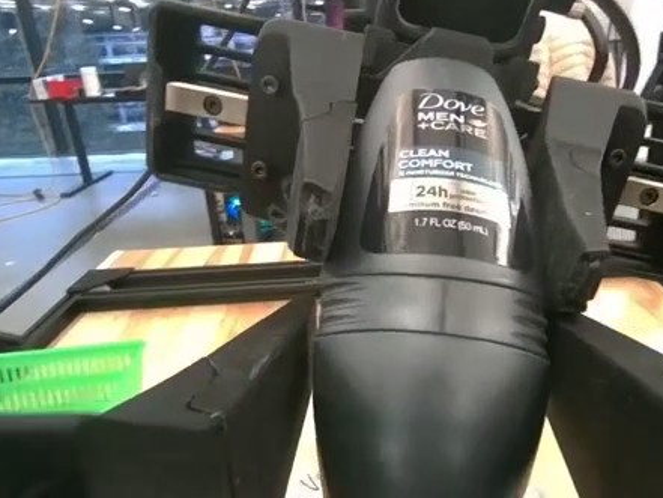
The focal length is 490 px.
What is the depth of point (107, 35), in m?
3.969
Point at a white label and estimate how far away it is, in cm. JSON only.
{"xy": [418, 194], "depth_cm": 9.3}
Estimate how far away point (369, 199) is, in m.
0.096
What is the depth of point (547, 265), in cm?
9.6
